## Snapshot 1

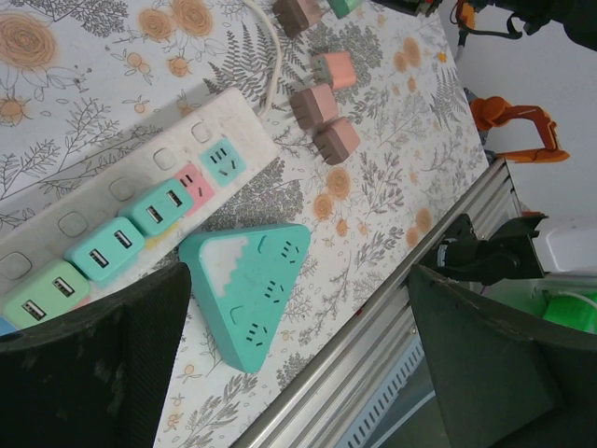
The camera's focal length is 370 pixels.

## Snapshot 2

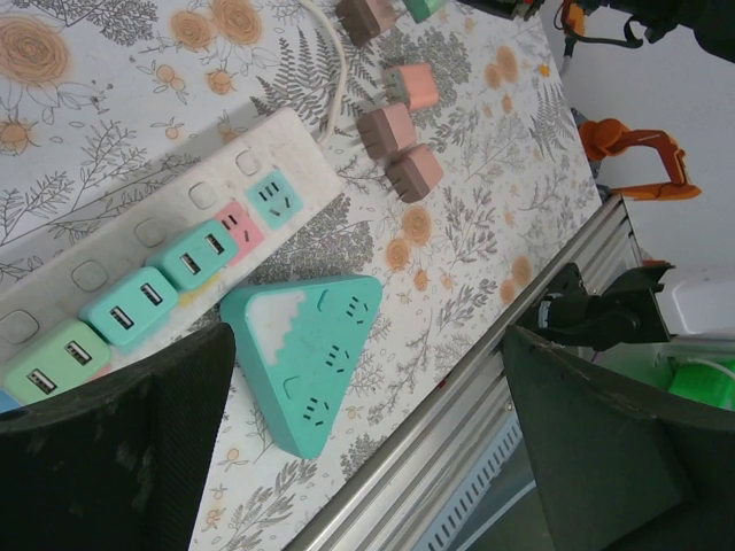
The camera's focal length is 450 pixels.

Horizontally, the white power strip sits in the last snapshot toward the left.
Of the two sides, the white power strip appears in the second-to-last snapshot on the left.
